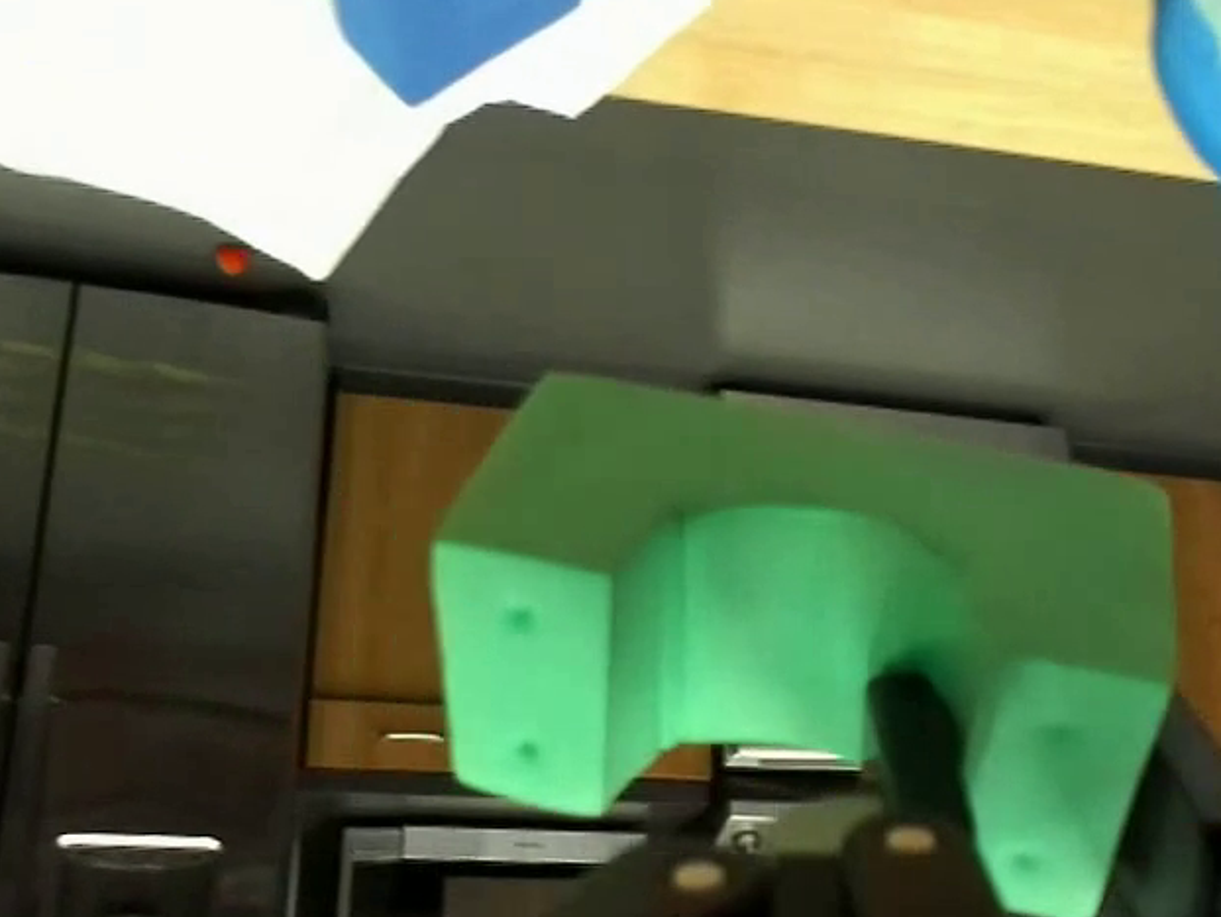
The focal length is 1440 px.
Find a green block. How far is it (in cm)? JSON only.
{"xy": [707, 556], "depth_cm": 16.1}
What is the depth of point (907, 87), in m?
0.588
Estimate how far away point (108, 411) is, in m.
2.474
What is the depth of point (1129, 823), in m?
0.158
